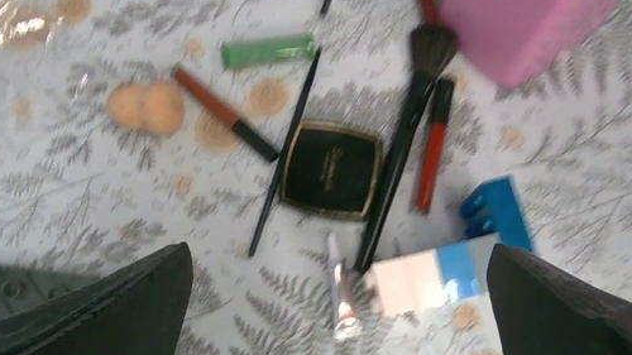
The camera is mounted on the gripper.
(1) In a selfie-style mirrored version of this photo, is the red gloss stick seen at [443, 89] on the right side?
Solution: no
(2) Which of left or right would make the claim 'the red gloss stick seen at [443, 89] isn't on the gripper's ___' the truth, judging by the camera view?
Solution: left
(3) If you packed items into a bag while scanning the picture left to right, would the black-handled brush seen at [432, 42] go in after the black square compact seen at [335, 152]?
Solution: yes
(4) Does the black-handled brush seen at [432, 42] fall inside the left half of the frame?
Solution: no
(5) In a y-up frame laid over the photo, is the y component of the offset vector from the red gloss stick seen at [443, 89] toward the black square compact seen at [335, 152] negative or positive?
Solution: negative
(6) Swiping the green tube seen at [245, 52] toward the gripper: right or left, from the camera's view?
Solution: right
